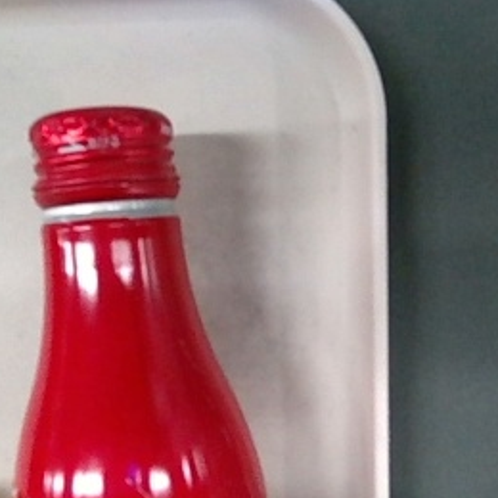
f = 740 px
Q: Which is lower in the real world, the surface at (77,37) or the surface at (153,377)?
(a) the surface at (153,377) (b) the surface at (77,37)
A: (b)
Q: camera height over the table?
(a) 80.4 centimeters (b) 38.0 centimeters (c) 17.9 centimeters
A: (c)
